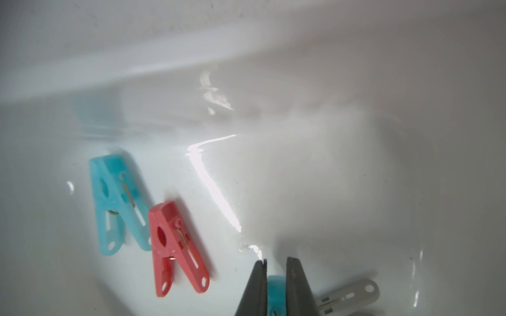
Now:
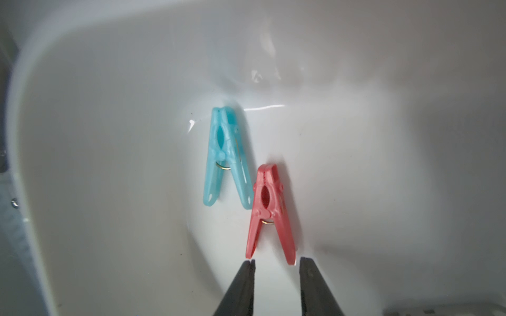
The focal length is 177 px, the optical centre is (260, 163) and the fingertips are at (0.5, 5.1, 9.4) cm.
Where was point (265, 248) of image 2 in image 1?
[182, 280]
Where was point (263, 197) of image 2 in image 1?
[160, 236]
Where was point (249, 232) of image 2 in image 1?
[155, 273]
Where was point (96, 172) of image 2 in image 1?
out of view
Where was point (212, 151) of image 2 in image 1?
[99, 201]
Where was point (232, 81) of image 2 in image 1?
[111, 133]
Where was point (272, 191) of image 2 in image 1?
[167, 230]
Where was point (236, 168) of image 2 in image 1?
[128, 213]
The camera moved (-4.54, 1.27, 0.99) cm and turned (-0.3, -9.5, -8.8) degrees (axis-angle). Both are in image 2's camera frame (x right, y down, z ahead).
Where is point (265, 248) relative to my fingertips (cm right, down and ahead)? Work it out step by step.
Same point in image 1: (182, 280)
Lens distortion: small
Without the rotation = (182, 280) rotated by (0.3, 9.5, 8.8) degrees = (200, 261)
Disparity in x = 200 - 265 = -65 px
Pixels from centre = 200 - 260 = -60 px
Depth = (focal length * move right - pixels from centre * move ahead) / disparity = (177 * (-4.54) - (-60) * 0.99) / (-65) = (-803.58 - (-59.4)) / (-65) = -744.18 / (-65) = 11.4 cm
Right of the camera: about 0.3 cm
Down from the camera: about 5.2 cm
From the fingertips = (right, down, depth) - fingertips = (0.3, 5.2, 11.4) - (0.5, 5.1, 9.4) = (-0.2, 0.1, 2.0) cm
Between the fingers? no
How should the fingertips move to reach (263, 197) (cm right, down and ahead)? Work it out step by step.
Same point in image 1: (160, 236)
Lens distortion: small
Without the rotation = (160, 236) rotated by (0.3, 9.5, 8.8) degrees = (187, 217)
Disparity in x = 187 - 263 = -76 px
Pixels from centre = 187 - 260 = -73 px
Depth = (focal length * move right - pixels from centre * move ahead) / disparity = (177 * (-4.54) - (-73) * 0.99) / (-76) = (-803.58 - (-72.27)) / (-76) = -731.31 / (-76) = 9.6 cm
Right of the camera: about 0.2 cm
Down from the camera: about 1.7 cm
From the fingertips = (right, down, depth) - fingertips = (0.2, 1.7, 9.6) - (0.5, 5.1, 9.4) = (-0.3, -3.4, 0.2) cm
Between the fingers? no
